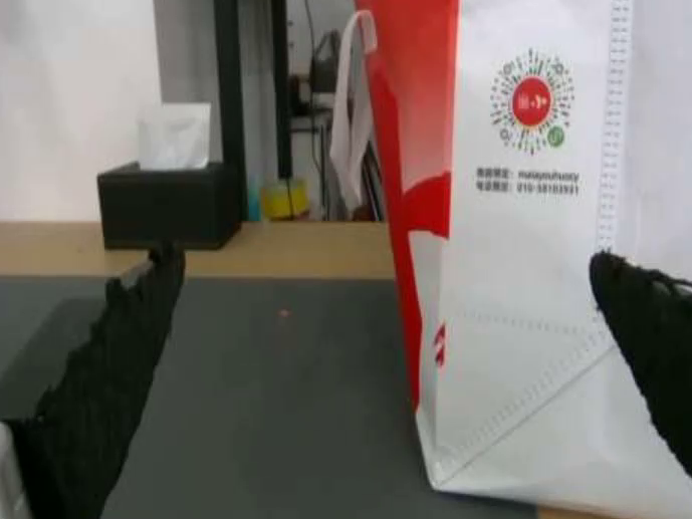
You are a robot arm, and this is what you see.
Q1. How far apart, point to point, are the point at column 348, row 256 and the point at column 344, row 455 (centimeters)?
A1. 39.1

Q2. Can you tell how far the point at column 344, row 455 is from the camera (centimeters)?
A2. 37.7

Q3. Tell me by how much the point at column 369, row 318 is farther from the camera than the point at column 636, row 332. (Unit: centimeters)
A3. 46.5

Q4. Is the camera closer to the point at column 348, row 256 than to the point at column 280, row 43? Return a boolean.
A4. true

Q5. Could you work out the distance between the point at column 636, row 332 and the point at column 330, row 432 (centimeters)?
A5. 32.0

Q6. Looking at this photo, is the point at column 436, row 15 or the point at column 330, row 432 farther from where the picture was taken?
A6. point at column 330, row 432

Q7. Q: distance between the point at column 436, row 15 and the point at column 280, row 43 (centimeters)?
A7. 128.1

